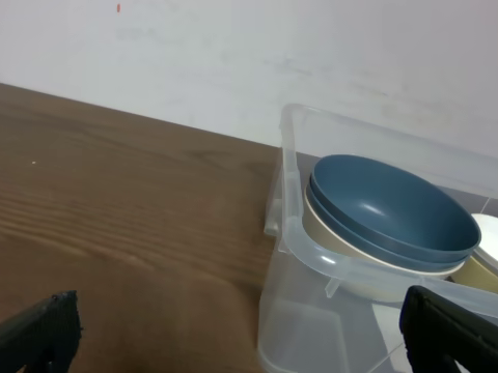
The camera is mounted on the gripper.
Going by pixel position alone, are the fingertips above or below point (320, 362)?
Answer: In the photo, the fingertips are above point (320, 362).
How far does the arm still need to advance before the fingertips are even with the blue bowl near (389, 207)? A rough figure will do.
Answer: 27 centimeters forward.
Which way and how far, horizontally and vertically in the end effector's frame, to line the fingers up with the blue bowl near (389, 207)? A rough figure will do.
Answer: Move 18 centimeters right and 12 centimeters down.
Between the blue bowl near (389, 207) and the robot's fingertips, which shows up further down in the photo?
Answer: The robot's fingertips are further down in the photo.
